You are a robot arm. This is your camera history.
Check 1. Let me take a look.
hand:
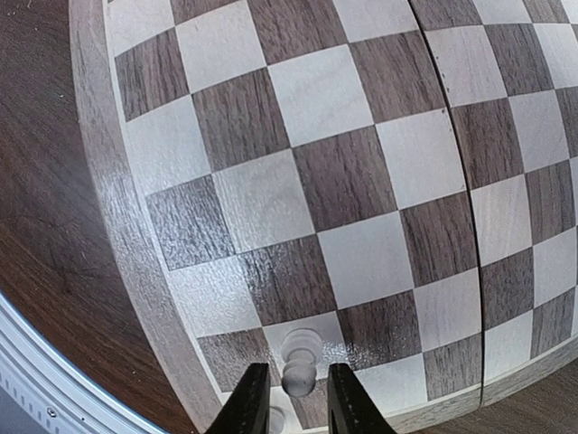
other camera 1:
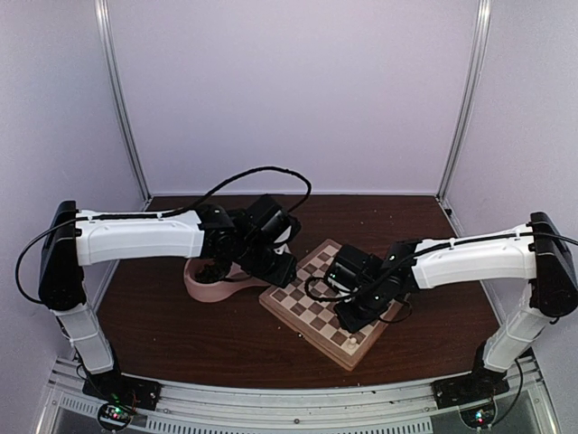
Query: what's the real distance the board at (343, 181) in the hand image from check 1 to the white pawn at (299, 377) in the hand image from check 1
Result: Somewhere around 6.6 cm.
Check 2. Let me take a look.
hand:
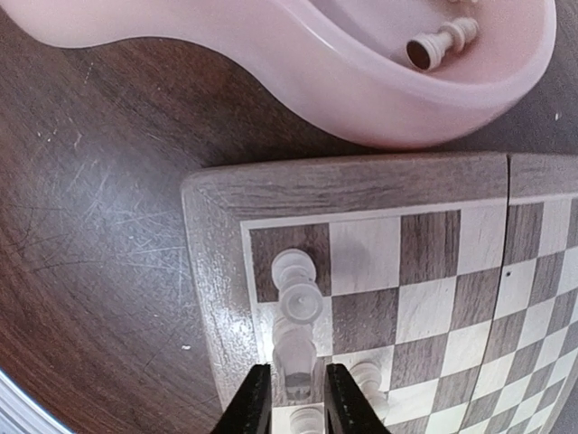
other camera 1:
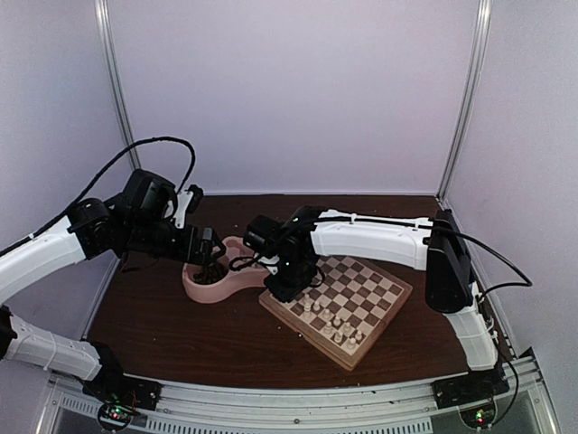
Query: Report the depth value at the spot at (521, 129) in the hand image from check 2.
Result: 14.1 cm from the camera.
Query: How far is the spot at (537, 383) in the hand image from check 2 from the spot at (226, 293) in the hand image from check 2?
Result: Roughly 23.0 cm.
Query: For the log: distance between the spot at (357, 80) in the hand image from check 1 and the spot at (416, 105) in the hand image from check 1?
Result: It comes to 2.3 cm.
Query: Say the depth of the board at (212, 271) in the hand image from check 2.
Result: 11.5 cm.
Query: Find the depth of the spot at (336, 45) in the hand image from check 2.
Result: Looks like 7.9 cm.
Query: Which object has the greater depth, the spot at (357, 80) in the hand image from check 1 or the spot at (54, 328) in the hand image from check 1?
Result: The spot at (54, 328) in the hand image from check 1 is more distant.
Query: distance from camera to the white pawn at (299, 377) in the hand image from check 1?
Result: About 8.6 cm from the camera.
